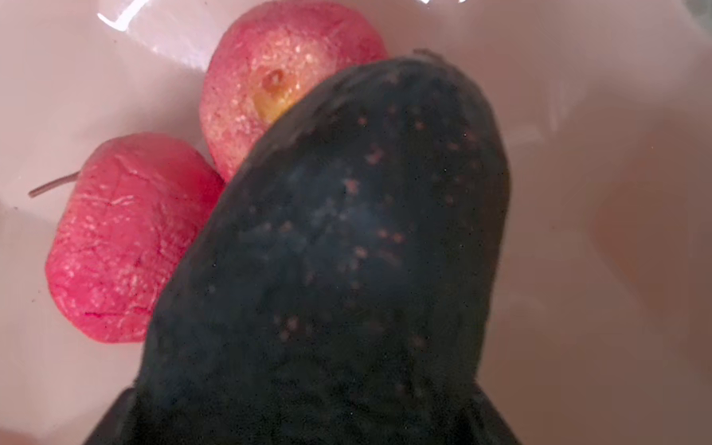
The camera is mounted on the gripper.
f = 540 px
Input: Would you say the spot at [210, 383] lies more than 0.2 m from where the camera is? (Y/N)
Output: N
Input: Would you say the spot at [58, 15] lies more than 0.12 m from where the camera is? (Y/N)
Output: Y
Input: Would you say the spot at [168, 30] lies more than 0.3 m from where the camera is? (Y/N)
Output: N
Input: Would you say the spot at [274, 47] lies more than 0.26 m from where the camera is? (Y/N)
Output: N
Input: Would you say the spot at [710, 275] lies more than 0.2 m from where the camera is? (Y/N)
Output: N
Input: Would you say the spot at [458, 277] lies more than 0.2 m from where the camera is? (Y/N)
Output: N
